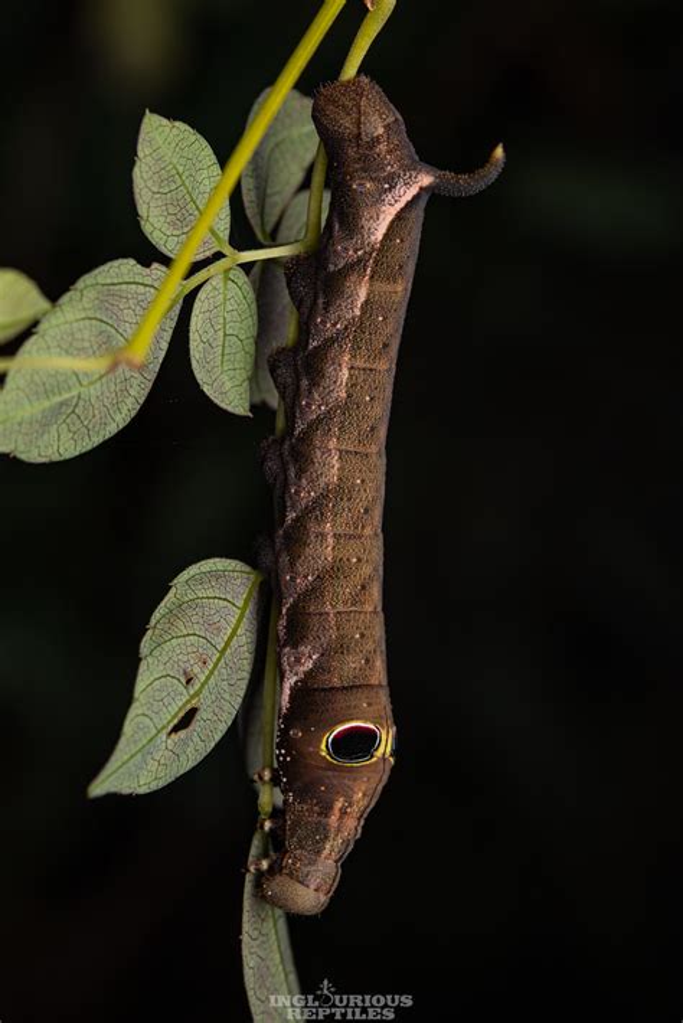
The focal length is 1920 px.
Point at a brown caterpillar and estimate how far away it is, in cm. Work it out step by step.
Pixel: (342, 486)
Edge pixels: (307, 912), (371, 82)
Span in the image = √((371 − 307)² + (912 − 82)²) = 832 px
Physical span ≈ 7.7 cm
Depth = focal length × physical span ÷ span in the image = 1920 × 7.7 ÷ 832 = 17.8 cm
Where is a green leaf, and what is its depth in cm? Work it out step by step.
Pixel: (186, 676)
Edge pixels: (134, 791), (238, 564)
Span in the image = √((238 − 134)² + (791 − 564)²) = 250 px
Physical span ≈ 2.1 cm
Depth = focal length × physical span ÷ span in the image = 1920 × 2.1 ÷ 250 = 16.1 cm
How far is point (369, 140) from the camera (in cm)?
17.3
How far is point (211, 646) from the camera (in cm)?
16.6
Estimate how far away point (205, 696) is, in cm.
16.5
